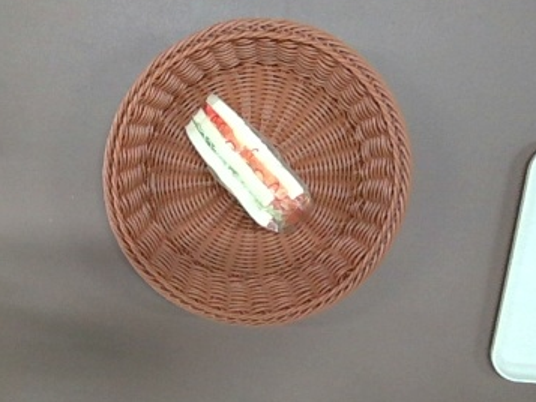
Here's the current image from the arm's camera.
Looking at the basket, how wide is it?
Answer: Edge to edge, the basket spans 289mm.
